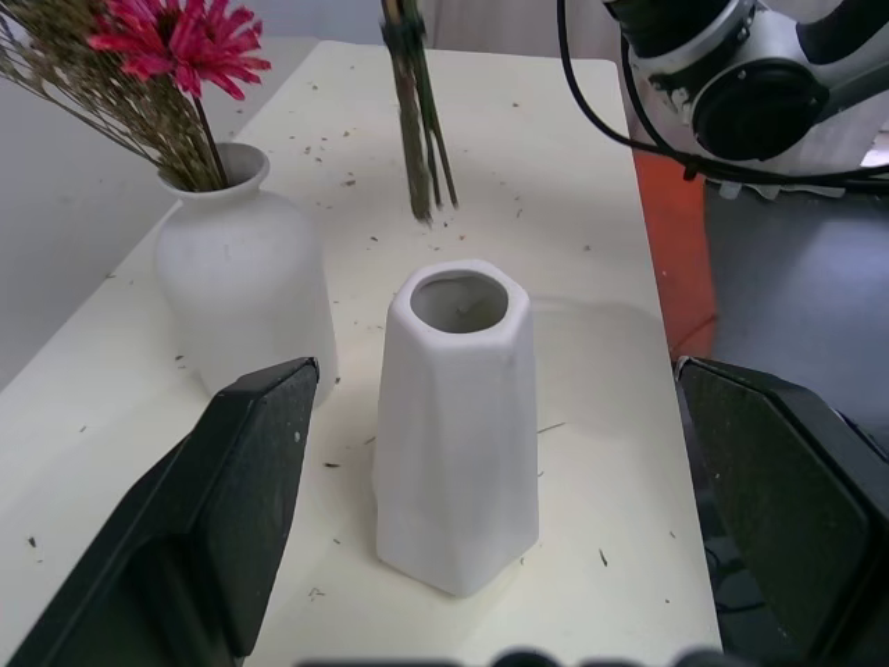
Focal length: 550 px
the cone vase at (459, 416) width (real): 5.4 centimeters
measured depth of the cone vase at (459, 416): 16.4 centimeters
